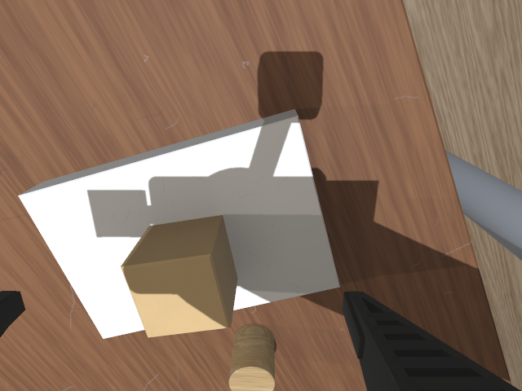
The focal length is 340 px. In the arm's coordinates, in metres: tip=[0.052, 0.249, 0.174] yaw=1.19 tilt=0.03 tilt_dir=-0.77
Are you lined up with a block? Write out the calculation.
Block: at (183, 277)
Spot straight below the gripper: (223, 184)
Gap right in the image ~ -0.016 m
Gap up in the image ~ -0.035 m
Image right, in the arm's axes = (cos(yaw), sin(yaw)) = (cos(1.19), sin(1.19)) = (0.372, 0.928)
Image up, in the arm's axes = (-sin(yaw), cos(yaw)) = (-0.928, 0.372)
Move = gap right * image right + gap up * image up = -0.016 * (0.372, 0.928) + (-0.035) * (-0.928, 0.372) = (0.027, -0.028) m
New position = tip + move = (0.052, 0.249) + (0.027, -0.028) = (0.079, 0.221) m
Length of the move = sqrt(0.027**2 + (-0.028)**2) = 0.039 m
Lined up (within 0.02 m)? 0.039 >= 0.02, so no
